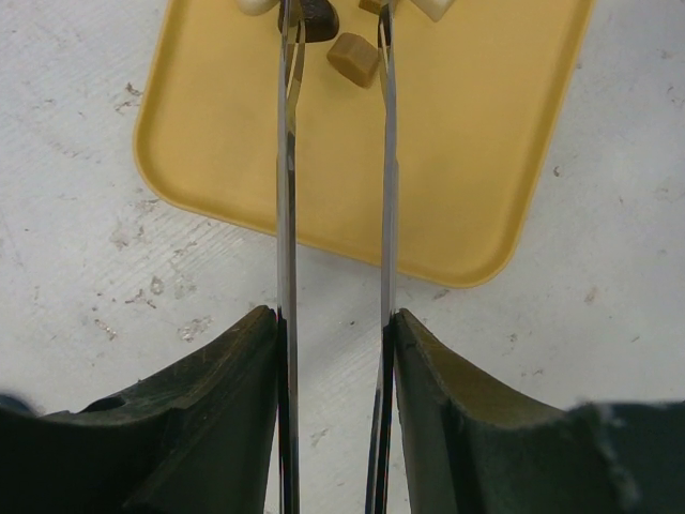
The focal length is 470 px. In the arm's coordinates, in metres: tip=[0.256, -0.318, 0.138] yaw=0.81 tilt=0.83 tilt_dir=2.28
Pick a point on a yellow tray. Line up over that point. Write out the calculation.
Yellow tray: pixel (483, 61)
Spot straight below the gripper: (320, 278)
Error right in the picture: about 0.094 m
Error up in the picture: about 0.126 m
Picture right, in the arm's axes = (cos(yaw), sin(yaw)) = (cos(0.81), sin(0.81)) = (0.689, 0.724)
Picture up, in the arm's axes = (-sin(yaw), cos(yaw)) = (-0.724, 0.689)
Move = error right * picture right + error up * picture up = 0.094 * (0.689, 0.724) + 0.126 * (-0.724, 0.689) = (-0.026, 0.155) m
Target = tip + move = (0.256, -0.318) + (-0.026, 0.155) = (0.230, -0.163) m
Distance to move = sqrt((-0.026)^2 + 0.155^2) = 0.157 m
Lined up already (within 0.02 m)? 0.157 >= 0.02, so no
